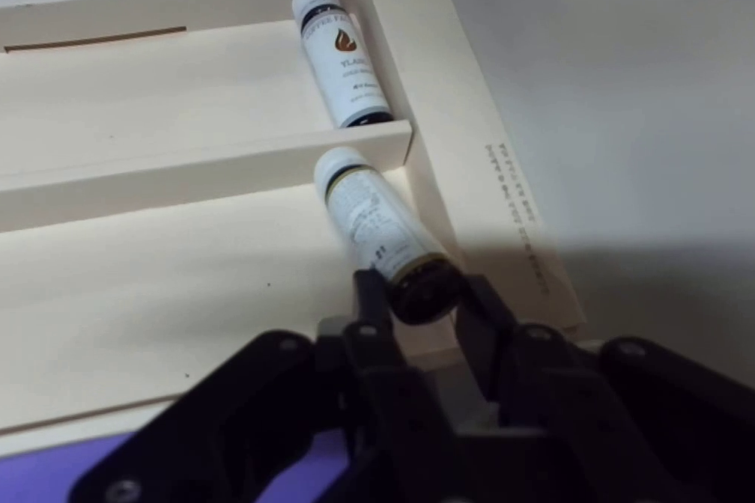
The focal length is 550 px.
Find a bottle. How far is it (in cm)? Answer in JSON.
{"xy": [339, 60], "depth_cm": 22.9}
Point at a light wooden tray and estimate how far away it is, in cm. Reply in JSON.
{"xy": [90, 236], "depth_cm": 21.4}
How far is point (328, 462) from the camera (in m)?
0.19
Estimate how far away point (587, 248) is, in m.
0.23
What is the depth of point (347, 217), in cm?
19.4
